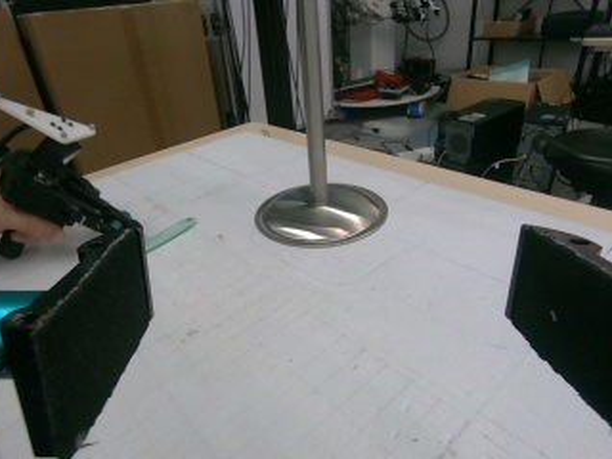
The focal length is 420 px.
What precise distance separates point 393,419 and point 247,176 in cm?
41.3

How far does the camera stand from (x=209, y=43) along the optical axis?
207.6cm

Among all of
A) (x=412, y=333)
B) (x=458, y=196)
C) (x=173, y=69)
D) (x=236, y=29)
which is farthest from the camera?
(x=173, y=69)

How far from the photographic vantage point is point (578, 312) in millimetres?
78

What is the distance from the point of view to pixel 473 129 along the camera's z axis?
166.9cm

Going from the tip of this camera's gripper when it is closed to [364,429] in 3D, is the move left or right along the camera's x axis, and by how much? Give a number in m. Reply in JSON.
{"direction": "right", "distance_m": 0.030}

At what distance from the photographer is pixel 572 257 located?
3.10 inches

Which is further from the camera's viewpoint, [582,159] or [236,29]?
[236,29]

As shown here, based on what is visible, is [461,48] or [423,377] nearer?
[423,377]

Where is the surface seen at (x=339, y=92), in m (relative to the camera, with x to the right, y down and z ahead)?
(0.251, -1.042, 3.178)

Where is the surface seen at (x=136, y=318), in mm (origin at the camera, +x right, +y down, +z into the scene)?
(-35, 19, 85)

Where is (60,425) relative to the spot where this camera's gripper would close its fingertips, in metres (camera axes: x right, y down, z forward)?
(-0.039, 0.023, -0.053)

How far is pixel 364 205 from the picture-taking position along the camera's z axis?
46.5 cm

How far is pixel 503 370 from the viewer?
26.6cm

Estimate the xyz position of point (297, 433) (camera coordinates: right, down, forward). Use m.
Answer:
(-0.005, 0.117, 0.238)

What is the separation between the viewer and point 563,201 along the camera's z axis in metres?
0.448

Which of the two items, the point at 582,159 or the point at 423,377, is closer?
the point at 423,377

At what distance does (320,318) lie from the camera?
32.0cm

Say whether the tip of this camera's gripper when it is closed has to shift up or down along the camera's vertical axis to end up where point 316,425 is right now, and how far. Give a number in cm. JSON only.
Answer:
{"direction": "down", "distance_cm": 10.7}

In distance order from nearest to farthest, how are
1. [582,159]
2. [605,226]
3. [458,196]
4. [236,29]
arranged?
[605,226] → [458,196] → [582,159] → [236,29]

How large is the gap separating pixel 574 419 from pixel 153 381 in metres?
0.254

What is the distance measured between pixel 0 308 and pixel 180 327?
0.268 m

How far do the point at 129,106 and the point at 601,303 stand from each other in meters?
2.065

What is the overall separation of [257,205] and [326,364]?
0.265 meters

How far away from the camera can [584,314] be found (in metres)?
0.076

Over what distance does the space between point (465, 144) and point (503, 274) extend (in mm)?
1494

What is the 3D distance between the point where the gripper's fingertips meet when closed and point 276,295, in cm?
24.3
